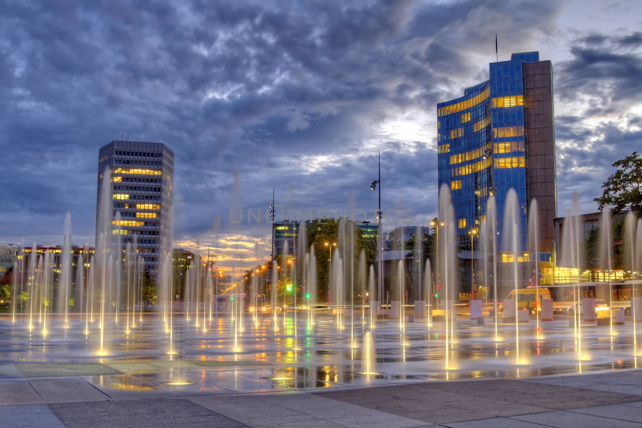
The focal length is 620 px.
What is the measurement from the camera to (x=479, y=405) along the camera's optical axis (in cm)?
999

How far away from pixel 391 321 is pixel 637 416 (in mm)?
35337

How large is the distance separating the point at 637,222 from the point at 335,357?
35.5 metres

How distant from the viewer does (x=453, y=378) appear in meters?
13.2

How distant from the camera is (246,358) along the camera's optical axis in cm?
1756

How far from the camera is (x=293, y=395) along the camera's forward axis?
36.4 feet

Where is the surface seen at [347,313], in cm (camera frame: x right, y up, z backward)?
(291, -1103, -6856)

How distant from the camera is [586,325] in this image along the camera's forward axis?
38.6m

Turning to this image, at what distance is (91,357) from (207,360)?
3.53 m

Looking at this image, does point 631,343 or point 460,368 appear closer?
point 460,368

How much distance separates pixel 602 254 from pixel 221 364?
48.3 metres

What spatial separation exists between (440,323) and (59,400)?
34762 mm

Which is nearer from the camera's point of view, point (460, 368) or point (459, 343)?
point (460, 368)

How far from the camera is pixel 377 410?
9672mm

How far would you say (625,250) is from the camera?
161ft

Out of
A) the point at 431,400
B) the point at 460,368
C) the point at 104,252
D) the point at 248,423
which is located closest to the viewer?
the point at 248,423

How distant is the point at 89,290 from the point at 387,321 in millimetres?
42372

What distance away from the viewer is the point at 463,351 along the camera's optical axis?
19938 millimetres

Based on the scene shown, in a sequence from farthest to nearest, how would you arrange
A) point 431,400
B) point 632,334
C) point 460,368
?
point 632,334, point 460,368, point 431,400

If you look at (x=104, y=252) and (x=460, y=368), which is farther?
(x=104, y=252)

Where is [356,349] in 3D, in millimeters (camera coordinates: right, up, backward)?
(1172, -4482, -20453)

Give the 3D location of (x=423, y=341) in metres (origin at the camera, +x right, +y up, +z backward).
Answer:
(4.06, -5.03, -24.53)

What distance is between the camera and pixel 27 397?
10.4 m
